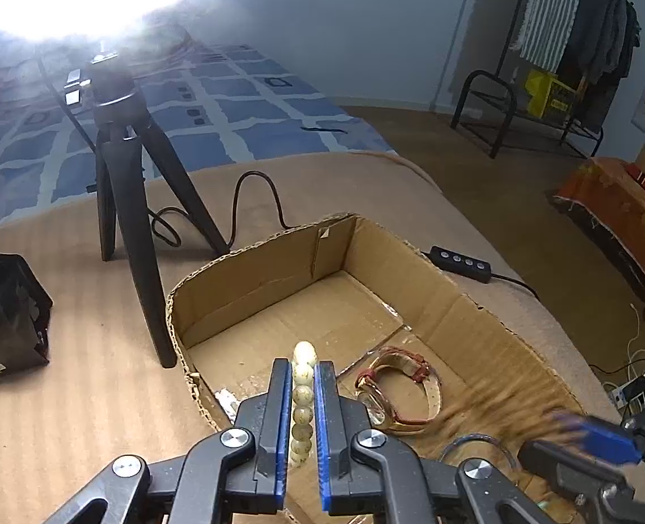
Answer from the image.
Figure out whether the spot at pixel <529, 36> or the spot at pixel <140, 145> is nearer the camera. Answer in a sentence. The spot at pixel <140, 145> is closest.
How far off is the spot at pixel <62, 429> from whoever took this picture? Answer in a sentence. That's 6 inches.
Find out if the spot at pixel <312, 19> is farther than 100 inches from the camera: No.
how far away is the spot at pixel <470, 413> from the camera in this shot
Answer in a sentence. The camera is 9 inches from the spot at pixel <470, 413>.
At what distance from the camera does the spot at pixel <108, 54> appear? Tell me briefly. Depth: 5 inches.
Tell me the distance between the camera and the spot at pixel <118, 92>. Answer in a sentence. It's roughly 6 inches from the lens.
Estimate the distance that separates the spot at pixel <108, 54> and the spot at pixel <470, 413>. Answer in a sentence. It comes to 13 inches.
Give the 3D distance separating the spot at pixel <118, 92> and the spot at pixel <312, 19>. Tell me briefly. 58 inches
